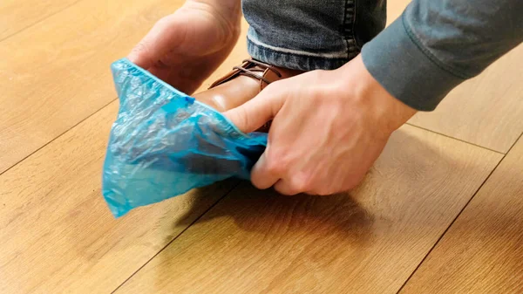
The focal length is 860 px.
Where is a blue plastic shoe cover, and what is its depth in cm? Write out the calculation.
Position in the image: (168, 144)
Endpoints: (111, 135), (259, 156)
Size in pixels = sqrt((259 - 111)^2 + (156 - 135)^2) = 149 px
Real size: about 16.0 cm
Distance = focal length * real size / size in pixels = 860 * 16.0 / 149 = 92.3 cm
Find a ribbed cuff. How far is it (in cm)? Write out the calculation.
Position in the image: (407, 67)
Endpoints: (375, 37), (442, 99)
Size in pixels = sqrt((442 - 375)^2 + (99 - 37)^2) = 91 px
Real size: about 9.0 cm
Distance = focal length * real size / size in pixels = 860 * 9.0 / 91 = 85.1 cm
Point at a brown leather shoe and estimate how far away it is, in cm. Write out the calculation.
Position in the image: (242, 85)
Endpoints: (198, 100), (302, 71)
Size in pixels = sqrt((302 - 198)^2 + (100 - 71)^2) = 108 px
Real size: about 13.0 cm
Distance = focal length * real size / size in pixels = 860 * 13.0 / 108 = 103.5 cm
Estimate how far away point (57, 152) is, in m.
1.098
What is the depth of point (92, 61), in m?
1.303
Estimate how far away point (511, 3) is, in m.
0.804
